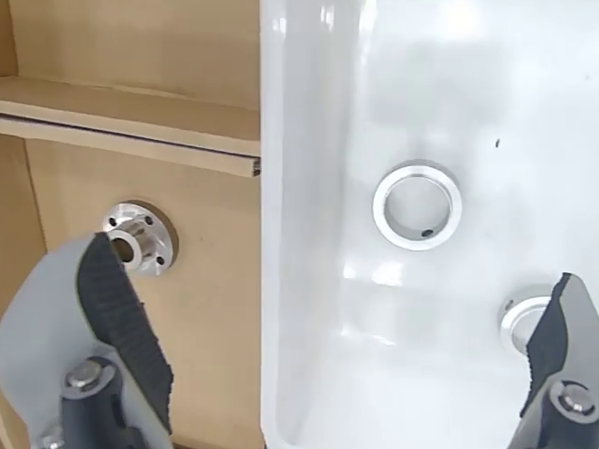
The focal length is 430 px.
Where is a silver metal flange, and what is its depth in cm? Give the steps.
Pixel: (142, 238)
Edges: (121, 202), (163, 272)
Size in the image = sqrt((163 - 121)^2 + (272 - 202)^2) = 82 px
Real size ≈ 5.6 cm
Depth = focal length * real size / size in the image = 430 * 5.6 / 82 = 29.4 cm
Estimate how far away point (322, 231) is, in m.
0.261
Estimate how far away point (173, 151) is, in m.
0.201
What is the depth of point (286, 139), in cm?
16.3
